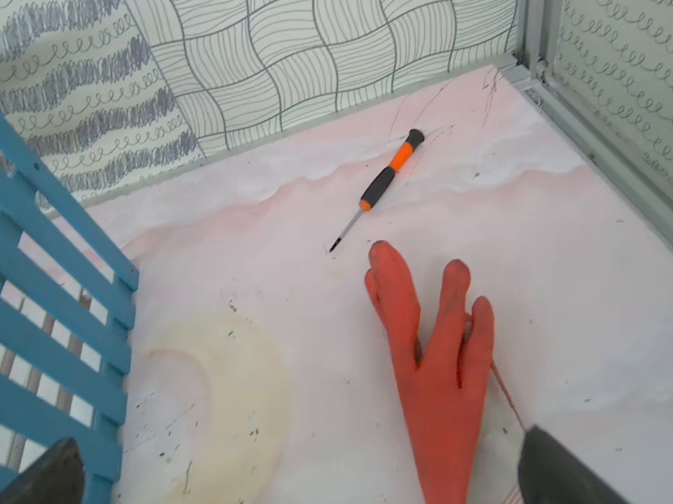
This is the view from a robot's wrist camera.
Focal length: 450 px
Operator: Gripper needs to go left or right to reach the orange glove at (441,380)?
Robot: I'd say right.
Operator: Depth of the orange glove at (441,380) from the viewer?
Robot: Approximately 25.9 cm.
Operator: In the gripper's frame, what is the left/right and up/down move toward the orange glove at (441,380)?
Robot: The gripper should go 8.3 cm to the right and 11.2 cm down.
